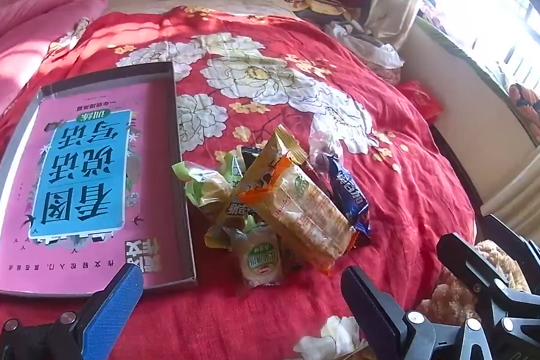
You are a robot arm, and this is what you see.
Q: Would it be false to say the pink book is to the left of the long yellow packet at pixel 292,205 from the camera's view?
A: no
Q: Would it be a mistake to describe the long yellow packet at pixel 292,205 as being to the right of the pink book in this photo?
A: no
